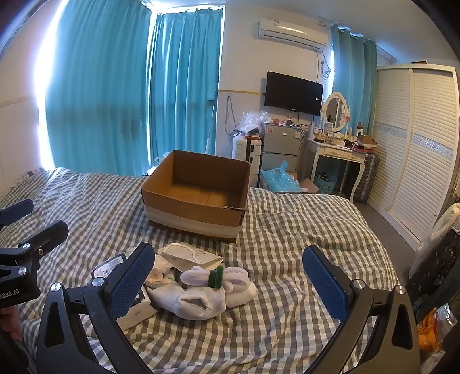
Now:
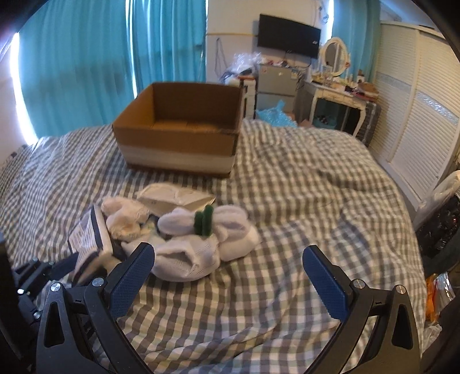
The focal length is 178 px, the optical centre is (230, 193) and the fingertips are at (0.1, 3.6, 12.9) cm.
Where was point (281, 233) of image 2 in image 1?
[275, 288]
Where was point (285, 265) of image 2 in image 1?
[276, 311]
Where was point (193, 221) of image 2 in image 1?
[208, 277]
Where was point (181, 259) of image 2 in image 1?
[197, 303]
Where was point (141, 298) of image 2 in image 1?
[160, 330]
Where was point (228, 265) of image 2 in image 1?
[231, 310]
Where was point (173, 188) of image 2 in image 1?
[189, 248]
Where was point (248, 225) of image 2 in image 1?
[249, 282]
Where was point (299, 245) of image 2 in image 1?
[288, 296]
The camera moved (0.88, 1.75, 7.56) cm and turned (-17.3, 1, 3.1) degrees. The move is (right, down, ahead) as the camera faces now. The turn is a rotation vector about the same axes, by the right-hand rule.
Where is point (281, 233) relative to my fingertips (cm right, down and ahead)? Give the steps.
Match in image 1: (275, 288)
Lens distortion: too large to triangulate
Depth by eye ~ 23.9 cm
Right of the camera ~ 7.2 cm
Down from the camera ~ 5.6 cm
Offset = (right, down, depth) - fingertips = (7.2, 5.6, 23.9) - (0.1, 3.6, 12.9) = (7.1, 2.0, 11.0) cm
Between the fingers? no
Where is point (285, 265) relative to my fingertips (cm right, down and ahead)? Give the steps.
Match in image 1: (276, 311)
Lens distortion: too large to triangulate
Depth by eye ~ 20.3 cm
Right of the camera ~ 7.0 cm
Down from the camera ~ 9.1 cm
Offset = (right, down, depth) - fingertips = (7.0, 9.1, 20.3) - (0.1, 3.6, 12.9) = (6.9, 5.5, 7.4) cm
Between the fingers? no
